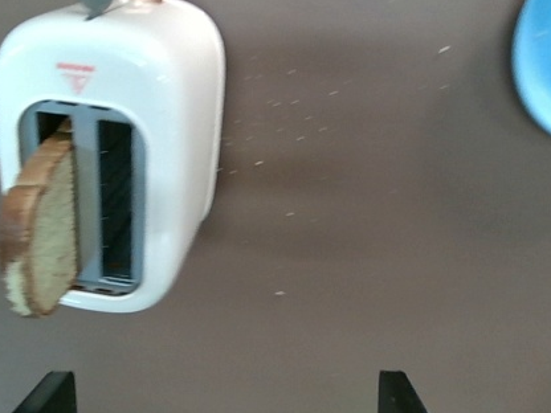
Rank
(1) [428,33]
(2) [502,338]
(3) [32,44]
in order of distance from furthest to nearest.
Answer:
(2) [502,338] > (1) [428,33] > (3) [32,44]

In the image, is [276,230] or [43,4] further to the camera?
[276,230]

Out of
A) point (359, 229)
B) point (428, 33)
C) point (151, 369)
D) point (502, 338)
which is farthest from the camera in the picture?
point (151, 369)

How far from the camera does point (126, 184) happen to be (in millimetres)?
368

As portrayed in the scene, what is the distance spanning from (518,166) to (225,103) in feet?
0.94

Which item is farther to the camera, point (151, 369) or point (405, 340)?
point (151, 369)

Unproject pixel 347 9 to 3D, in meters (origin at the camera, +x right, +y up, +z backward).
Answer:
(0.063, 0.171, -0.440)

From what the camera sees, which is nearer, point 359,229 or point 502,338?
point 359,229

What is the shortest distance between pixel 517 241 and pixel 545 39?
0.20m

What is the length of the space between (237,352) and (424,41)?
0.41 meters

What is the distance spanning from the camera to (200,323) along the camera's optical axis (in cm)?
60.7

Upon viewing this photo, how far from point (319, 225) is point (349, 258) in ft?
0.17

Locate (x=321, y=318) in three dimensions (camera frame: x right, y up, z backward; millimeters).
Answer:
(52, -127, -591)

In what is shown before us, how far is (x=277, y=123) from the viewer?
1.610 ft

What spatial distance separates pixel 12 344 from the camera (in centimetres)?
64.1

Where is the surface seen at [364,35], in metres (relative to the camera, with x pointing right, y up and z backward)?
(0.079, 0.152, -0.449)

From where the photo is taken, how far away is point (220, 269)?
57.0 cm

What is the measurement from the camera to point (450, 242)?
537 millimetres

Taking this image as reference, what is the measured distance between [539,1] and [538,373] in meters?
0.42

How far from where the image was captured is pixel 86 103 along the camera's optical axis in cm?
32.5

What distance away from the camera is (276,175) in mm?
515

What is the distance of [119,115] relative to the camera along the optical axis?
0.33 meters

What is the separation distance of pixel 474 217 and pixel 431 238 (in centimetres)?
4.8
